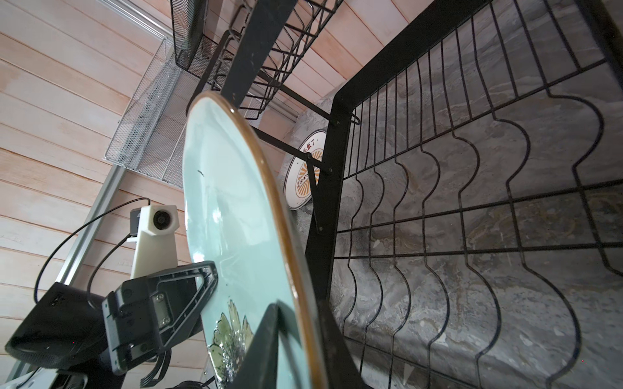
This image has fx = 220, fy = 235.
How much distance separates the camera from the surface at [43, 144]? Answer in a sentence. It's roughly 556 mm from the lens.
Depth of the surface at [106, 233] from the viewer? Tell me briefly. Around 601 mm.
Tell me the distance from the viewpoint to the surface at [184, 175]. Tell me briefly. Looks like 195 mm.
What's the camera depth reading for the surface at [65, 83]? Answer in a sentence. The camera is 575 mm from the surface at [65, 83].
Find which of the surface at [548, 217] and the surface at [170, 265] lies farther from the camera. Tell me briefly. The surface at [170, 265], by depth.
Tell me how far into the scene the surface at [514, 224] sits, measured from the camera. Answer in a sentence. I'd estimate 181 mm.
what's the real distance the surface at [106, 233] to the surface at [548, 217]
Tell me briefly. Straight line: 844 mm.
